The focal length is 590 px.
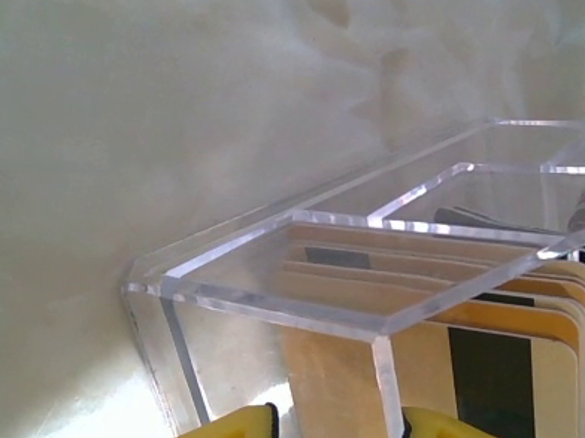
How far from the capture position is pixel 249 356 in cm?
11.9

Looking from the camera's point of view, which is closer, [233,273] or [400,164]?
[233,273]

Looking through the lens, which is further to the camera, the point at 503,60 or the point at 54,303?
the point at 503,60

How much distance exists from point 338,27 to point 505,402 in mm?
77

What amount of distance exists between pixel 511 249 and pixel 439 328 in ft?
0.065

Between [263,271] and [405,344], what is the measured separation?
29mm

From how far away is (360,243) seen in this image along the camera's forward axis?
0.098 m

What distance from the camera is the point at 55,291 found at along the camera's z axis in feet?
0.311

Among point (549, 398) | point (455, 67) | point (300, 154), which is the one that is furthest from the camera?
point (455, 67)

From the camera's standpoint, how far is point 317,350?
0.315 ft

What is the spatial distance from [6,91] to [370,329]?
61 mm

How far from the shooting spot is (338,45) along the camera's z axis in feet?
0.387

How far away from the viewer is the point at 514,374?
89mm

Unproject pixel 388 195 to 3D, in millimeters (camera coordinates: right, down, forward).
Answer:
(19, -5, 116)

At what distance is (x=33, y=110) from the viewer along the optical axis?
0.088m

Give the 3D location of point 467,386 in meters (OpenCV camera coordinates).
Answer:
(0.029, 0.028, 0.095)

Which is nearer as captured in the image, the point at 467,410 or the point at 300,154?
the point at 467,410

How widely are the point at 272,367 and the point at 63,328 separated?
0.143 ft

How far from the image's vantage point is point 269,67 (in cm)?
11.0

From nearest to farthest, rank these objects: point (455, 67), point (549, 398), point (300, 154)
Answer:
point (549, 398) → point (300, 154) → point (455, 67)

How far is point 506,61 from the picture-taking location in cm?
15.1

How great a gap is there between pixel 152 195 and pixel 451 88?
7.8 cm

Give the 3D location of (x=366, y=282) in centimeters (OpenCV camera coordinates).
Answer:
(1.1, 0.9, 8.5)
